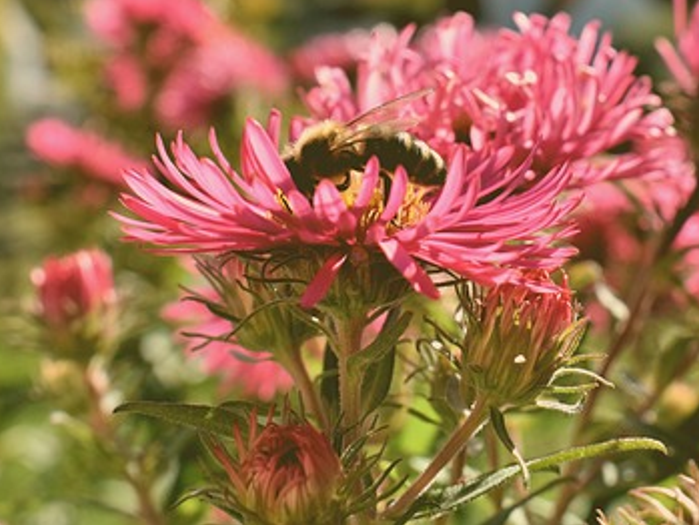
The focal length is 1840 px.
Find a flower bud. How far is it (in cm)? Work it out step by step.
Pixel: (517, 341)
Opposite edges: (473, 399), (559, 287)
Apparent size = √((559 - 473)² + (399 - 287)²) = 141 px
Real size ≈ 1.3 cm
Distance = focal length × real size / apparent size = 1840 × 1.3 / 141 = 17.0 cm
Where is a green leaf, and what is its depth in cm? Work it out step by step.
Pixel: (195, 415)
Opposite edges: (115, 409), (247, 421)
Apparent size = √((247 - 115)² + (421 - 409)²) = 133 px
Real size ≈ 1.2 cm
Distance = focal length × real size / apparent size = 1840 × 1.2 / 133 = 16.6 cm
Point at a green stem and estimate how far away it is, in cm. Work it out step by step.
Pixel: (347, 377)
Opposite edges: (345, 447), (349, 319)
Apparent size = √((349 - 345)² + (447 - 319)²) = 128 px
Real size ≈ 1.2 cm
Distance = focal length × real size / apparent size = 1840 × 1.2 / 128 = 17.2 cm
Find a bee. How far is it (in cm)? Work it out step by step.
Pixel: (363, 145)
Opposite edges: (281, 157), (429, 145)
Apparent size = √((429 - 281)² + (157 - 145)²) = 148 px
Real size ≈ 1.4 cm
Distance = focal length × real size / apparent size = 1840 × 1.4 / 148 = 17.4 cm
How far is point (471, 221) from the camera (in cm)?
16.1
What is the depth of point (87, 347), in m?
0.240
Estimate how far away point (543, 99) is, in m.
0.187
